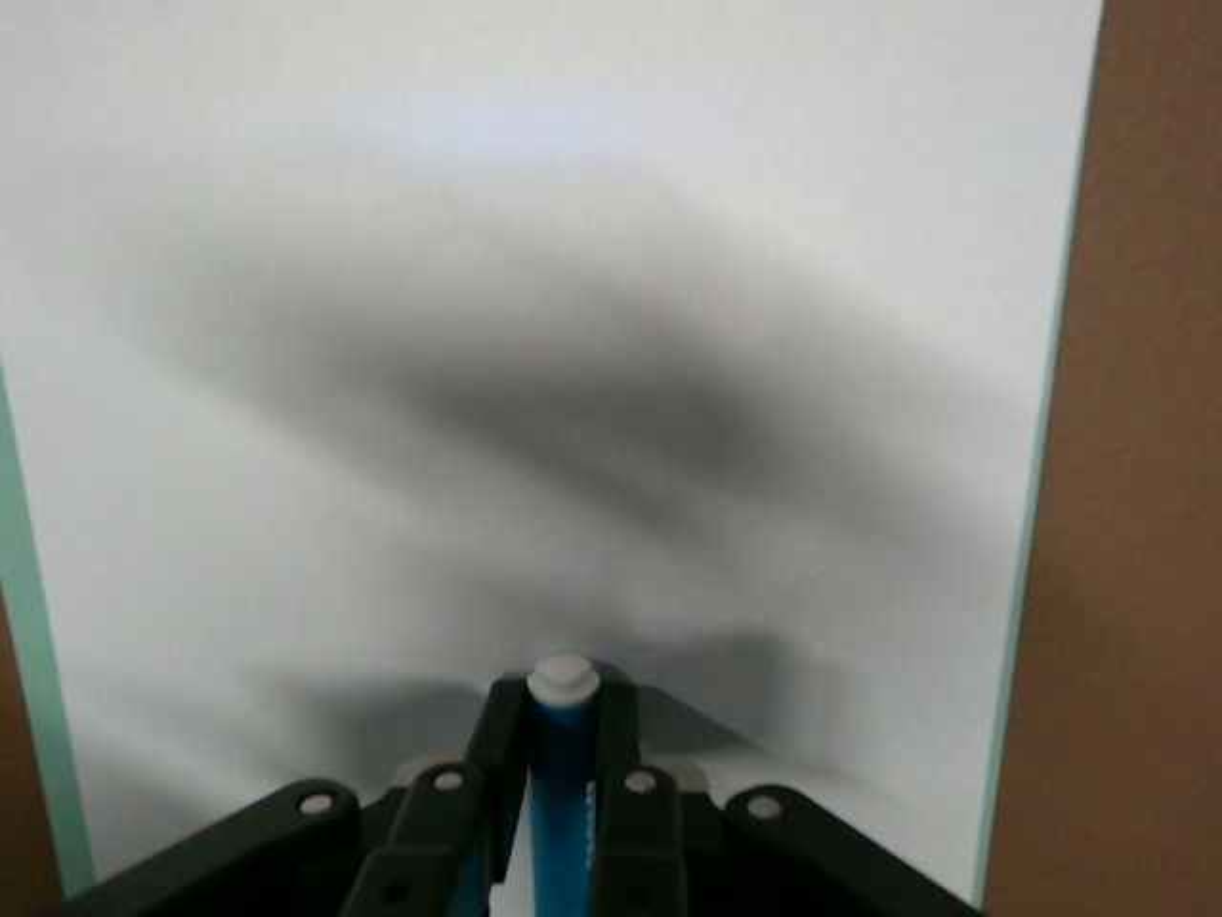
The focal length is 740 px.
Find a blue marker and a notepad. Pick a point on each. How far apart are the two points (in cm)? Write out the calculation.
Blue marker: at (560, 793), depth ≈ 15.6 cm
Notepad: at (575, 289), depth ≈ 14.4 cm
Difference in the image plane ≈ 10.4 cm
Depth difference = 15.6 - 14.4 = 1.2 cm
Distance = √(difference in the image plane² + depth difference²) = √(10.4² + 1.2²) = 10.5 cm
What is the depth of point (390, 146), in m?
0.139
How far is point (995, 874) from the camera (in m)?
0.173
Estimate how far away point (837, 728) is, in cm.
16.4
